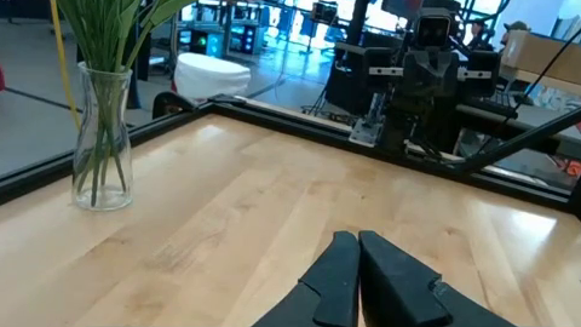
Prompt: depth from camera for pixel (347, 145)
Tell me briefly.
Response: I'd estimate 759 mm.

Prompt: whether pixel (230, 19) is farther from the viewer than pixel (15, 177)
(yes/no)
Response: Yes.

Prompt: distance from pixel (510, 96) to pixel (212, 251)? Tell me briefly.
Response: Straight line: 1337 mm.

